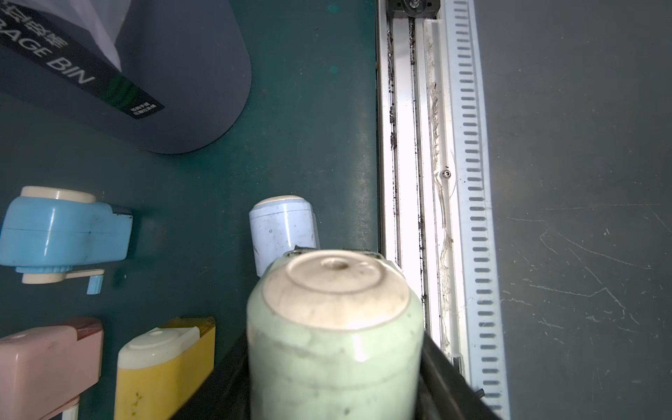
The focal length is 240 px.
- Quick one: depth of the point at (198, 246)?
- About 27.6 centimetres.
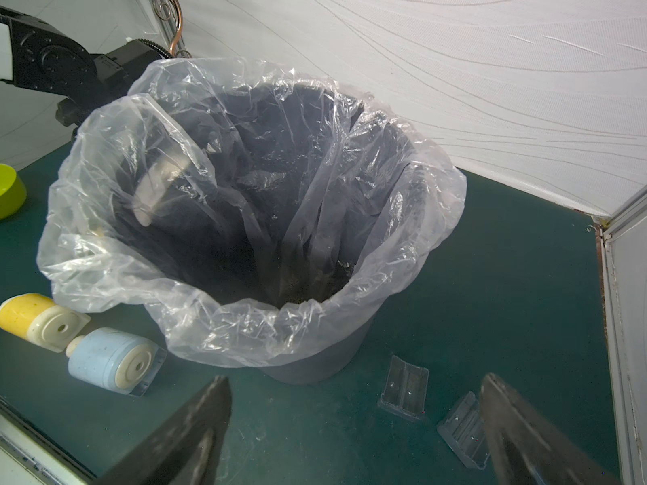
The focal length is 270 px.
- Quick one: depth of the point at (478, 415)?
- About 35.1 centimetres.
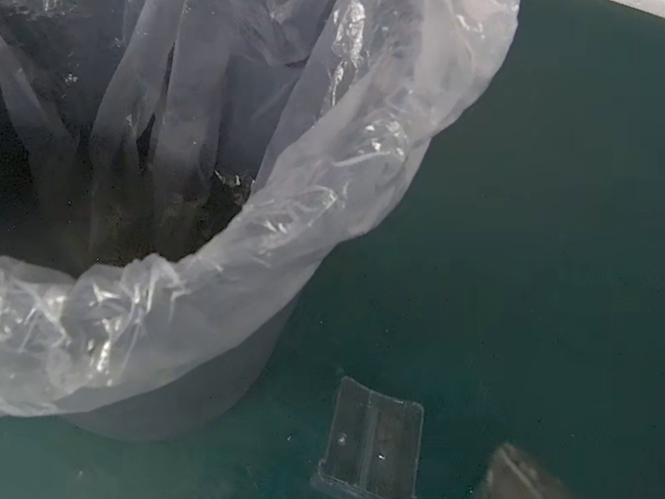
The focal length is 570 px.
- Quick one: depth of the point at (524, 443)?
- About 42.8 centimetres.
